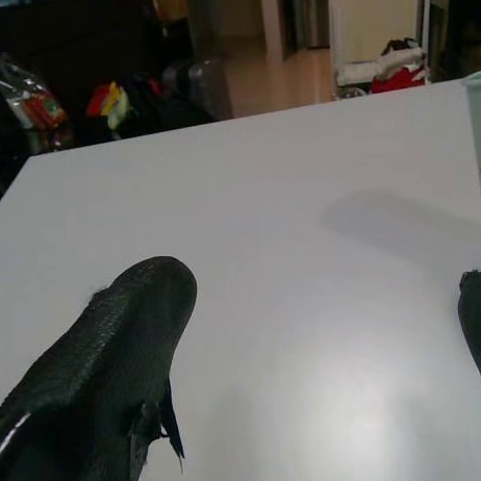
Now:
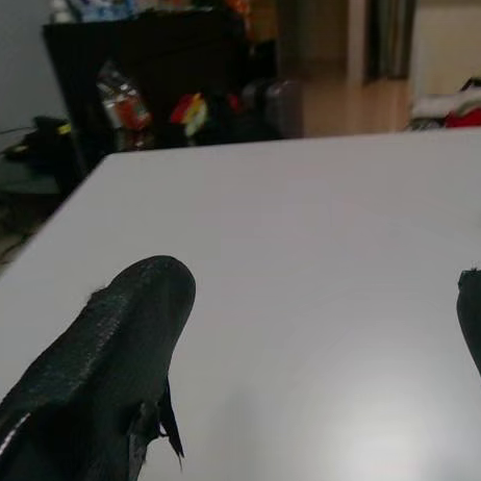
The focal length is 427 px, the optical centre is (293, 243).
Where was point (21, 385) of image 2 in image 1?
on the gripper
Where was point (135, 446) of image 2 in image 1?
on the gripper
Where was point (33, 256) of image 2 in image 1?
out of view
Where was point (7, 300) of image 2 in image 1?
out of view
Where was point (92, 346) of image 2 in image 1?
on the gripper
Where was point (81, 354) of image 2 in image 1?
on the gripper
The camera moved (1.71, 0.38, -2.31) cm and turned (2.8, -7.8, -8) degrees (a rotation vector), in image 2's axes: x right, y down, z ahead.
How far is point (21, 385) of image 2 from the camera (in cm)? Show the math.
Match in image 1: it moves with the camera, so can't triangulate
Depth by eye ≈ 6.0 cm
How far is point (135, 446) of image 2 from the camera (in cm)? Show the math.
Match in image 1: it moves with the camera, so can't triangulate
Depth by eye ≈ 7.2 cm
